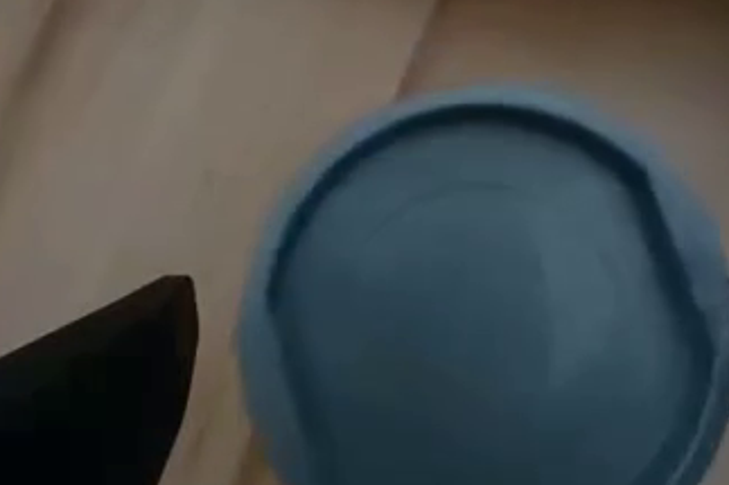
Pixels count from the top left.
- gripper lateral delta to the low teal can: Right by 0.2cm
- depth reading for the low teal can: 10.0cm
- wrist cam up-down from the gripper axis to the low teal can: Up by 0.6cm
